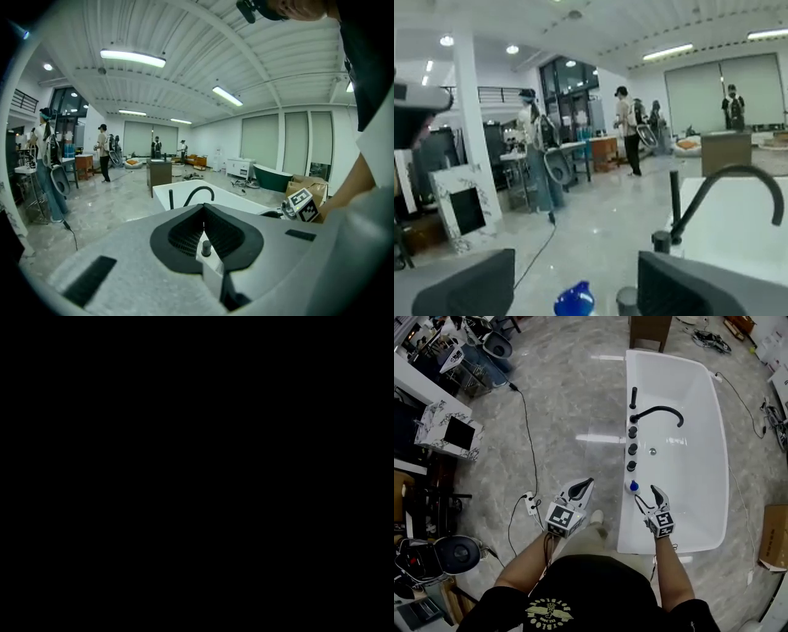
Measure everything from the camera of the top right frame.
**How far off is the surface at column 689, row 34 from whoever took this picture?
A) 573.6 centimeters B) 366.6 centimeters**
B)

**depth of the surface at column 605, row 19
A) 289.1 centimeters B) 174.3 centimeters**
A)

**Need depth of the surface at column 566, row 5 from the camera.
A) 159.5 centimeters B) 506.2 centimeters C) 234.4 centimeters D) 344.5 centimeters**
C)

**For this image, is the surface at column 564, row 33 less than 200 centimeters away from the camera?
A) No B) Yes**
A)

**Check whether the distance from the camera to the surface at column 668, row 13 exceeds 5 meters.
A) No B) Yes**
A)

